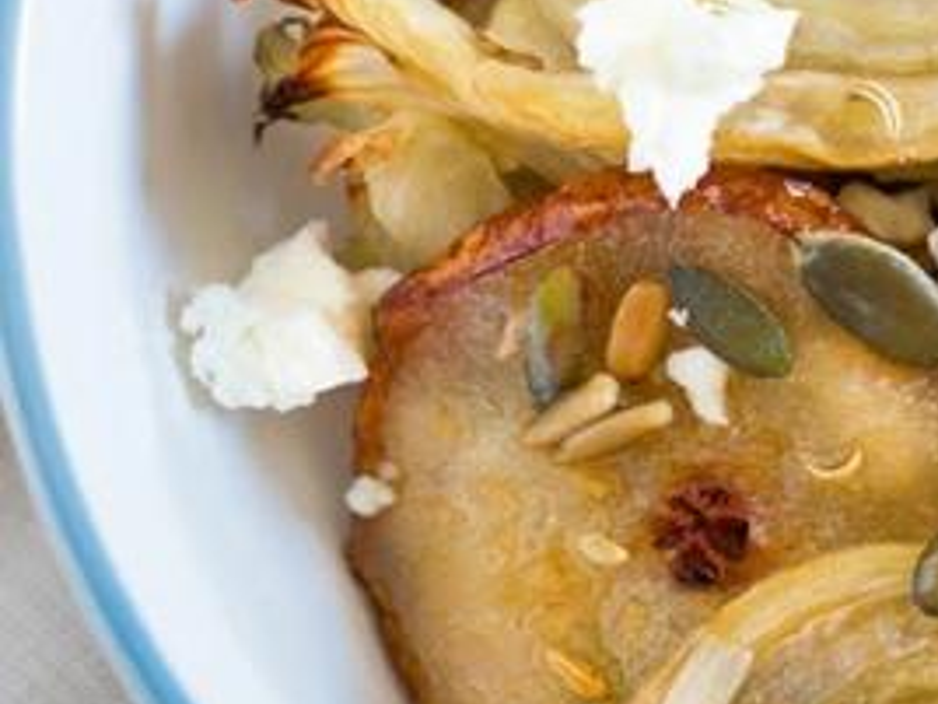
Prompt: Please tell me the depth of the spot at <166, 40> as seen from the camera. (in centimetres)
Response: 41.1 cm

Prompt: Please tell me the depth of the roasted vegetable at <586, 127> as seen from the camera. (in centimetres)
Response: 39.4 cm

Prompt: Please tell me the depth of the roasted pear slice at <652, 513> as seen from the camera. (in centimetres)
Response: 39.3 cm

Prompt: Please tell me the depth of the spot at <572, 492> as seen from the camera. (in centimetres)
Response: 39.4 cm

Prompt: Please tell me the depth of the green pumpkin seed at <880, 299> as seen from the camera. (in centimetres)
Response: 38.8 cm

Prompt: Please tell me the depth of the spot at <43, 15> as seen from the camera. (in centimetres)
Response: 39.6 cm

